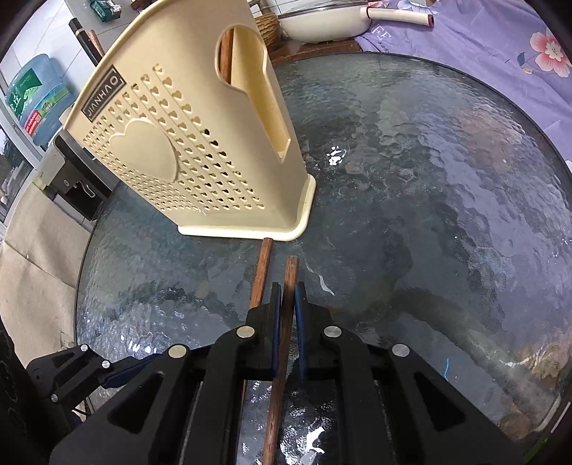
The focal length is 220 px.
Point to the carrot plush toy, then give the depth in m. Not found.
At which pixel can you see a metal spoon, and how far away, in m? Not in this picture.
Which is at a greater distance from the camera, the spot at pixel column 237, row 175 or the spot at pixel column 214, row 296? spot at pixel column 214, row 296
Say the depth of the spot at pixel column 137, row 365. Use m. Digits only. 0.103
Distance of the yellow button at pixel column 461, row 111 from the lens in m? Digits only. Not in this picture.
